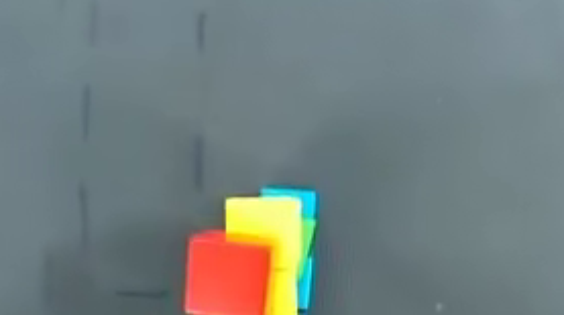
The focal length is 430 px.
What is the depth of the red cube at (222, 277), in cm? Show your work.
Physical size ~ 3.0 cm
Edges: (187, 273), (268, 283)
Apparent size = sqrt((268 - 187)**2 + (283 - 273)**2) = 82 px
Distance from the camera = focal length * physical size / apparent size = 430 * 3.0 / 82 = 15.7 cm
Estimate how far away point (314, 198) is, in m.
0.26
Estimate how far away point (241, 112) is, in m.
0.27
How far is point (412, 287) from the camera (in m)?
0.26
